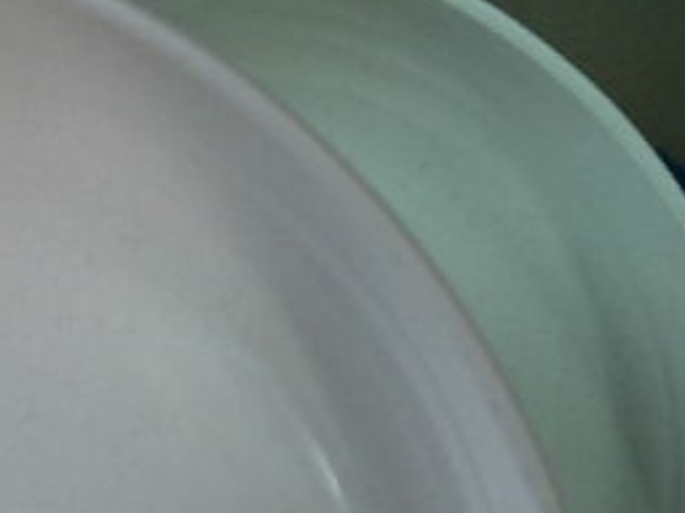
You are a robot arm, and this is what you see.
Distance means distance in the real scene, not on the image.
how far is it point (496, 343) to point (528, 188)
32 millimetres.
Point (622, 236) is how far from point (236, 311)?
68 millimetres.
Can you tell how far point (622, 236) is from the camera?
203 millimetres.
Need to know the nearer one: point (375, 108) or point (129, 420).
Point (129, 420).
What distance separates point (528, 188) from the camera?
213 millimetres.
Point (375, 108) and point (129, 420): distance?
70 millimetres.
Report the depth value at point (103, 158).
173 millimetres.
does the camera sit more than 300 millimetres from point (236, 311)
No.
